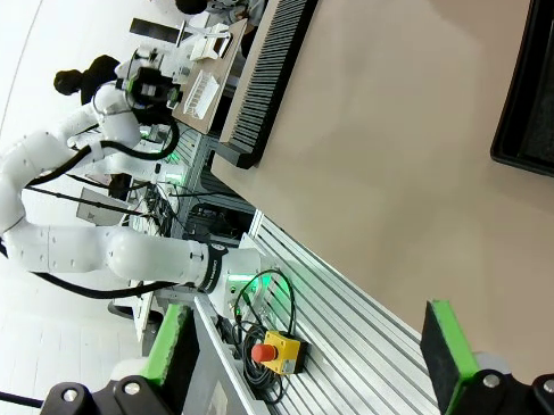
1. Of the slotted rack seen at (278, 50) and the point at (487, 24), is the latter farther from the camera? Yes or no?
no
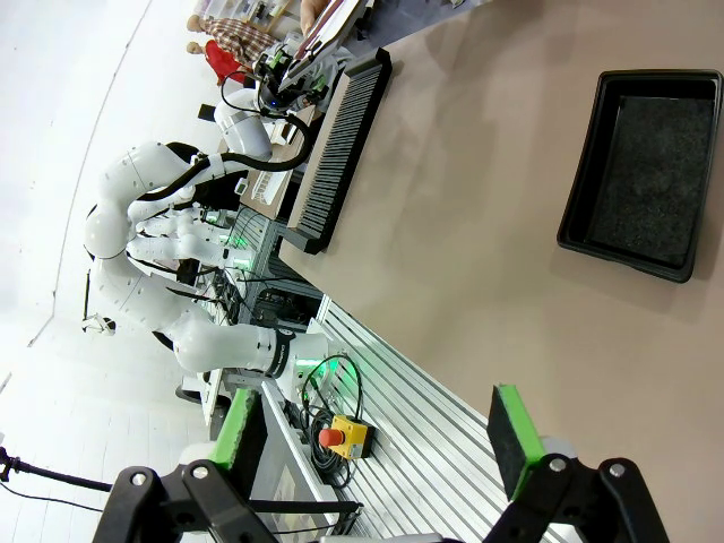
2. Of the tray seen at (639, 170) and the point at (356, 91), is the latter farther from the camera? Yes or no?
yes
